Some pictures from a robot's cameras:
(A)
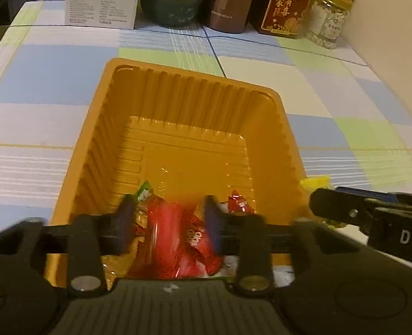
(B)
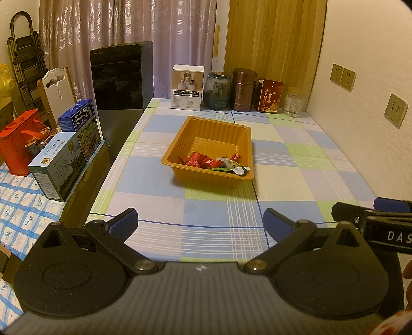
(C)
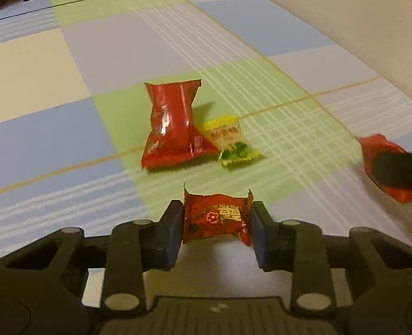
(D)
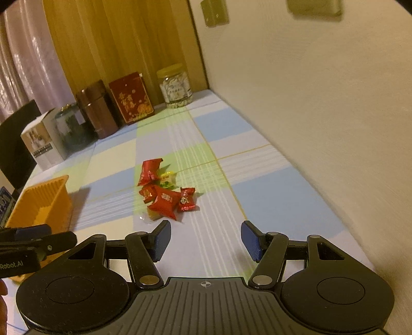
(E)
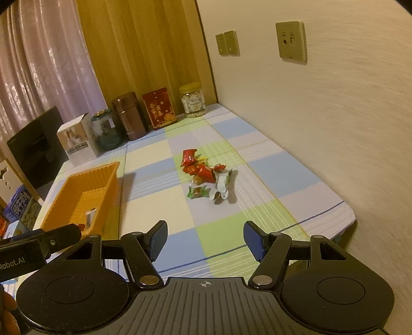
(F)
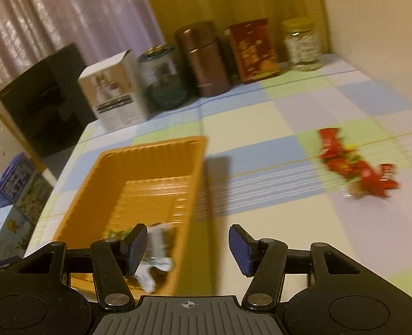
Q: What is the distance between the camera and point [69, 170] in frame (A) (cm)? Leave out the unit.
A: 20.1
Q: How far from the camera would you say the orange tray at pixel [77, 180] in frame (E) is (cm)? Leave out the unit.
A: 53.2
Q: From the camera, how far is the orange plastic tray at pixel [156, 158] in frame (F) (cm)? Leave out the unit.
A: 41.9
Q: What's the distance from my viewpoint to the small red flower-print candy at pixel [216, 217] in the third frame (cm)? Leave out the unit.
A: 15.4
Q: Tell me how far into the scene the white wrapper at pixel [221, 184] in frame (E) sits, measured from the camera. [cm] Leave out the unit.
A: 41.4
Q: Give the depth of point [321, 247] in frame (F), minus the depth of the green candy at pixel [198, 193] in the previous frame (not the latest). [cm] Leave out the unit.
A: -34.0
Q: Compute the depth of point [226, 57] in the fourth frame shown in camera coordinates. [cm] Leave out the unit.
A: 42.2
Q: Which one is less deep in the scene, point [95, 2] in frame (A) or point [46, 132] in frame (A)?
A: point [46, 132] in frame (A)
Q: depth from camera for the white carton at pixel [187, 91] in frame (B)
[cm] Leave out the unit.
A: 78.0
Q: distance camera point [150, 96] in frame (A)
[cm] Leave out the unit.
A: 32.5
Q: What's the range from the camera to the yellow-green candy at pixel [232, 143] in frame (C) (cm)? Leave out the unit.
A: 21.9
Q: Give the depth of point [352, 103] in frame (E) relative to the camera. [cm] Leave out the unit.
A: 22.8
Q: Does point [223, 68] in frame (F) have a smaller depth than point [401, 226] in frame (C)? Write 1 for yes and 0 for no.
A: 0
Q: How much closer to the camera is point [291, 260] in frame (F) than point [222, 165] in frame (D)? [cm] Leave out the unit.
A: 27.3
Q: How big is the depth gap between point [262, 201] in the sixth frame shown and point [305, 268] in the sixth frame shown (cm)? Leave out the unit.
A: 25.2
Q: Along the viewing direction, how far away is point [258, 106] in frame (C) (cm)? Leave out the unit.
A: 26.4
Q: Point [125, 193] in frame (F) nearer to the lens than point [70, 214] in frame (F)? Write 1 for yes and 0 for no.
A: 0
